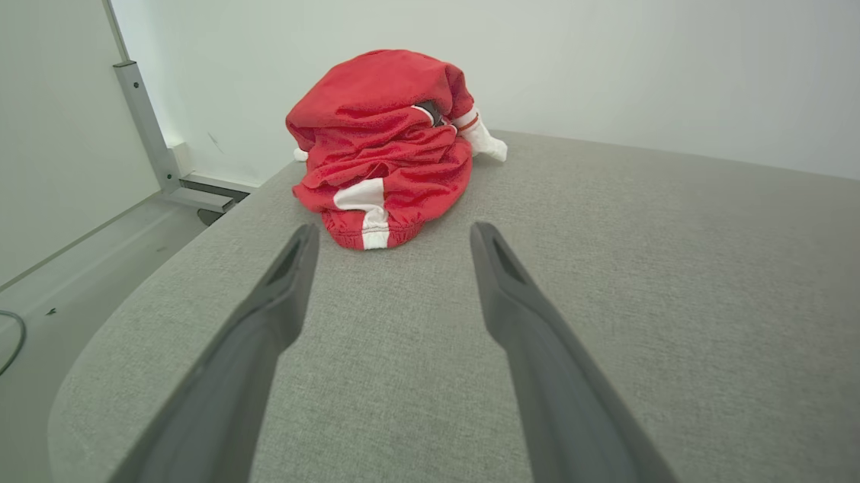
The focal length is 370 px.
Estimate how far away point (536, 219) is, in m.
0.309
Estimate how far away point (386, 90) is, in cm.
30.0
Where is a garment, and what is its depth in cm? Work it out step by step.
Position in the image: (389, 139)
Edges: (326, 74), (445, 211)
Span in the image = √((445 − 326)² + (211 − 74)²) = 181 px
Physical span ≈ 15.8 cm
Depth = focal length × physical span ÷ span in the image = 370 × 15.8 ÷ 181 = 32.3 cm
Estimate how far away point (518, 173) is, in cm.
37.5
